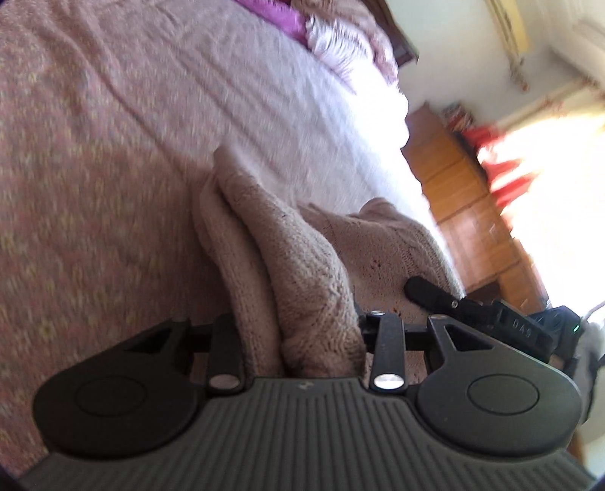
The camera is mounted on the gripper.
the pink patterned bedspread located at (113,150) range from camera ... 6.8 in
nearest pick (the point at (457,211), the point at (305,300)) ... the point at (305,300)
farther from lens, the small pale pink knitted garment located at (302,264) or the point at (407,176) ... the point at (407,176)
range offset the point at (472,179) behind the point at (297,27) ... 32.4 in
